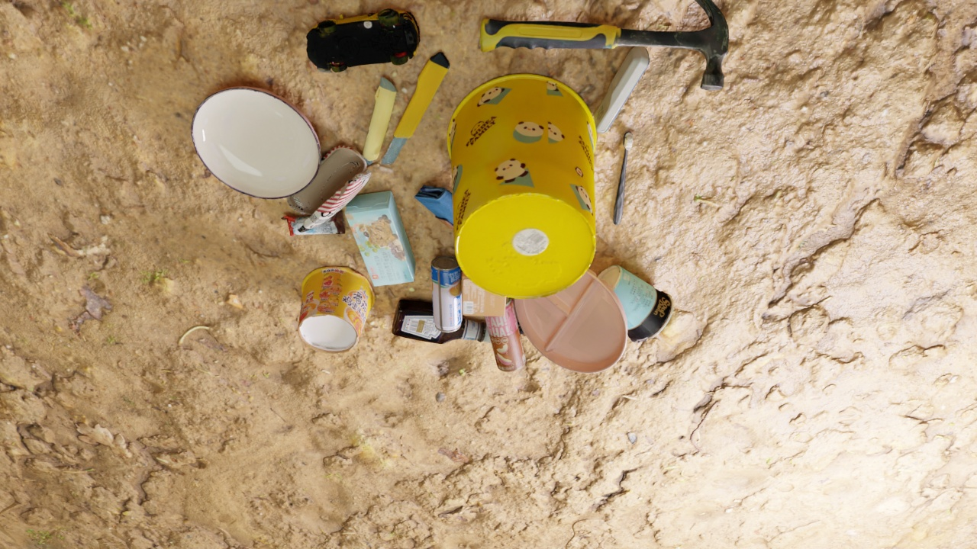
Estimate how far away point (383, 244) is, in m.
1.17
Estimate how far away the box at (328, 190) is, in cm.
111.3
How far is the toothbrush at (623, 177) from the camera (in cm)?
112.3
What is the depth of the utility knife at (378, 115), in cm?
105.6
